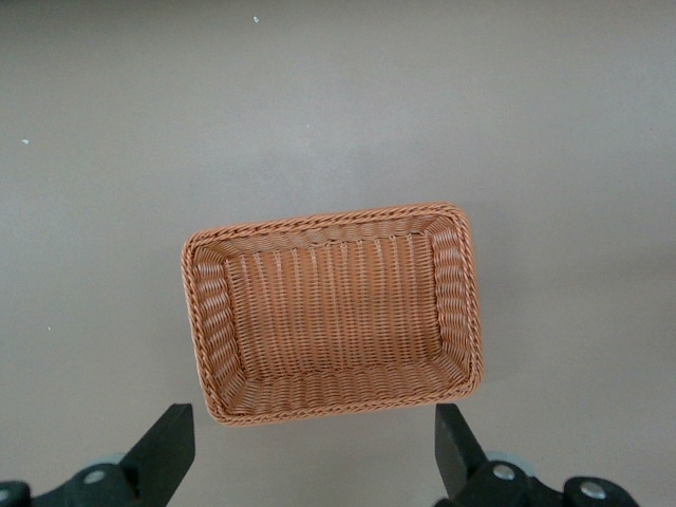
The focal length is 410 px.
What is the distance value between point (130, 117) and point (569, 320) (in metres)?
0.644

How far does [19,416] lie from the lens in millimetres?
552

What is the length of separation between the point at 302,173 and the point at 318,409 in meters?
0.297

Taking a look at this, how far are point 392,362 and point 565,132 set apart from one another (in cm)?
38.3

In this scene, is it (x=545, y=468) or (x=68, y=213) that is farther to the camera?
(x=545, y=468)

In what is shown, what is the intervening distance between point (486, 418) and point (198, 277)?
43.3cm

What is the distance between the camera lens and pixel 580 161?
540 mm

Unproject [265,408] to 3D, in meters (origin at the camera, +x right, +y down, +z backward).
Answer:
(-0.094, 0.187, -0.509)

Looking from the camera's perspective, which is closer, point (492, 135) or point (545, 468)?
point (492, 135)

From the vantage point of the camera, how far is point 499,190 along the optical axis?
54.1 cm

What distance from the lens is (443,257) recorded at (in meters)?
0.523

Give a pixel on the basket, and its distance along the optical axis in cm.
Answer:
(329, 222), 48.1 cm

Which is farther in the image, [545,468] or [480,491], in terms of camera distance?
[545,468]

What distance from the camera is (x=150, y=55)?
0.514 meters

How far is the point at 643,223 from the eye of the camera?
550 millimetres

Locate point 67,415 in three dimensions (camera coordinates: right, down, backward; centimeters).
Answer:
(-37.4, 21.5, -55.3)

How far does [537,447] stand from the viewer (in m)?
0.574

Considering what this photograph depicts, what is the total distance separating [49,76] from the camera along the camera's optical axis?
0.513 meters
